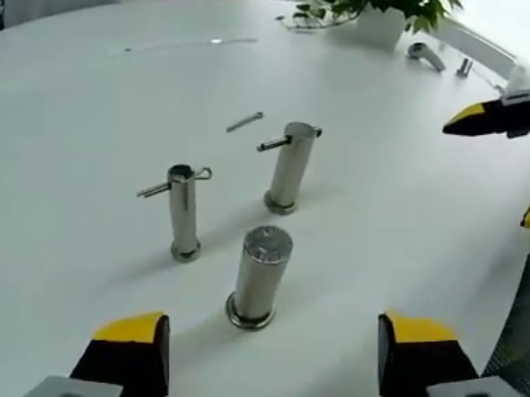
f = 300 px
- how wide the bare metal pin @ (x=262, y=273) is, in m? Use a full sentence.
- Measured across, the bare metal pin @ (x=262, y=273) comes to 0.017 m.
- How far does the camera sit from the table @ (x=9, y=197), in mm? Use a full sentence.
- Seen from the camera, the table @ (x=9, y=197) lies at a depth of 175 mm.
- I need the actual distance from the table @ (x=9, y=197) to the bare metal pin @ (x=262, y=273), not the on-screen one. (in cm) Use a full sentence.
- The Euclidean distance from the table @ (x=9, y=197) to the bare metal pin @ (x=262, y=273) measures 21.5 cm.
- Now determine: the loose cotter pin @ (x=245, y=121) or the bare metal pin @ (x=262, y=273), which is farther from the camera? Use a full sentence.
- In this photo, of the loose cotter pin @ (x=245, y=121) and the bare metal pin @ (x=262, y=273), the more distant one is the loose cotter pin.
